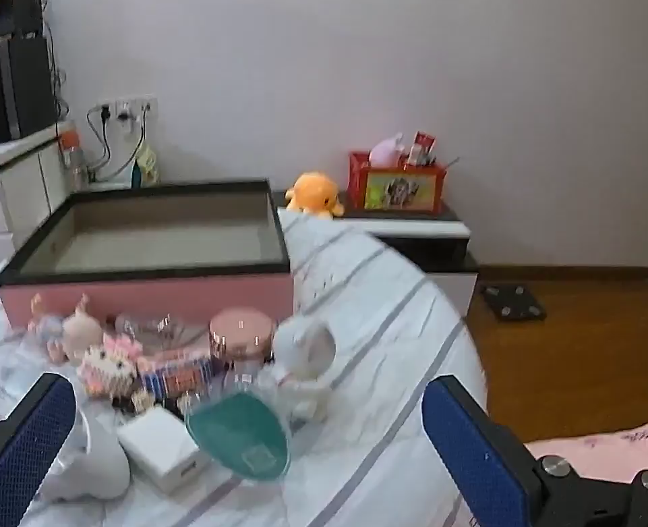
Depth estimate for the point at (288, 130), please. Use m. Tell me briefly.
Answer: The camera depth at the point at (288, 130) is 1.53 m.
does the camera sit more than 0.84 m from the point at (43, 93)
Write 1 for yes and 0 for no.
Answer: 1
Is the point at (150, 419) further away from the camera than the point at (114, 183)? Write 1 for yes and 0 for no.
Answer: 0
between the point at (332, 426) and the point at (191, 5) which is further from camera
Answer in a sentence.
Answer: Between the point at (332, 426) and the point at (191, 5), the greater distance from the camera belongs to the point at (191, 5).
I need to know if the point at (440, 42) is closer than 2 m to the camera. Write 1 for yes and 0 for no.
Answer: 1
